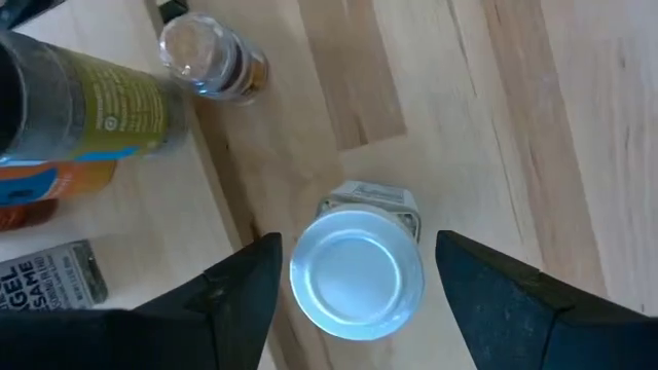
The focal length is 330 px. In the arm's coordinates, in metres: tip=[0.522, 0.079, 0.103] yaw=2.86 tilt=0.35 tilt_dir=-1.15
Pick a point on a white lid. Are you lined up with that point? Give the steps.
White lid: pixel (356, 272)
Going straight down, the gripper lands at: (362, 245)
Error right in the image ≈ -0.002 m
Error up in the image ≈ -0.008 m
Image right, in the arm's axes = (cos(yaw), sin(yaw)) = (cos(2.86), sin(2.86)) = (-0.961, 0.278)
Image up, in the arm's axes = (-sin(yaw), cos(yaw)) = (-0.278, -0.961)
Move = error right × image right + error up × image up = -0.002 × (-0.961, 0.278) + (-0.008) × (-0.278, -0.961) = (0.004, 0.007) m
New position = tip + move = (0.522, 0.079) + (0.004, 0.007) = (0.526, 0.086) m
Distance to move = √(0.004² + 0.007²) = 0.008 m
Lined up (within 0.02 m)? 0.008 < 0.02, so yes
